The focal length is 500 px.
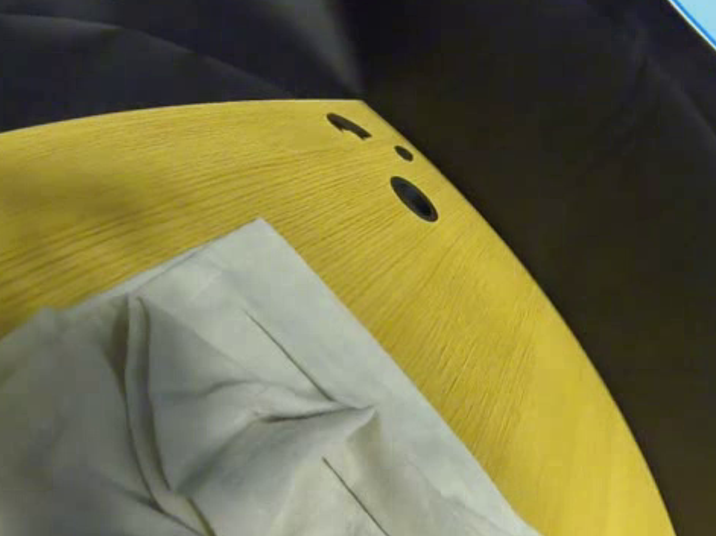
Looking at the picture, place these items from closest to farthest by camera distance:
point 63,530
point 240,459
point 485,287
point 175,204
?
point 63,530, point 240,459, point 175,204, point 485,287

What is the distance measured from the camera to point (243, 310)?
0.190 metres

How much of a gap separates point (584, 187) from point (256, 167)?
11.72 inches

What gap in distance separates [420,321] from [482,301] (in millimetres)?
98

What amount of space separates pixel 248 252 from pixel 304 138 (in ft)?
0.519

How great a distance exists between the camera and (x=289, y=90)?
1.543 feet

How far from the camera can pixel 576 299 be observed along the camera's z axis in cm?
46.0

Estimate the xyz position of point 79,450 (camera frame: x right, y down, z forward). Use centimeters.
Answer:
(-7.5, 5.6, 10.8)

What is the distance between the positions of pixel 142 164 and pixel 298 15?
0.303 meters

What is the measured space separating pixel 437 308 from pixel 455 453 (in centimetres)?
10.5

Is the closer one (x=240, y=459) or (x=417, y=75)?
(x=240, y=459)

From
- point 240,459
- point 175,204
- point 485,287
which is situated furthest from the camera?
point 485,287

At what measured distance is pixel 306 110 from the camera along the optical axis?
38.6 centimetres

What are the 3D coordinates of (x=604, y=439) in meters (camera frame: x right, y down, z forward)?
(0.241, 0.159, 0.388)

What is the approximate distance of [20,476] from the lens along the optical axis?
3.66 inches

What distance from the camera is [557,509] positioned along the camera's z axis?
264mm

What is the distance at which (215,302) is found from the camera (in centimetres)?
18.3

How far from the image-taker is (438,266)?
0.337 m

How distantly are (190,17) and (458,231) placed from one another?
0.323 metres

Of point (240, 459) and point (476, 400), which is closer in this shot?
point (240, 459)

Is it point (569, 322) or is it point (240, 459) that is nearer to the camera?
point (240, 459)

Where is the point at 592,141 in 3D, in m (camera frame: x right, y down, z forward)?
(0.209, -0.131, 0.377)

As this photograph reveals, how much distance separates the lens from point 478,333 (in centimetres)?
31.5
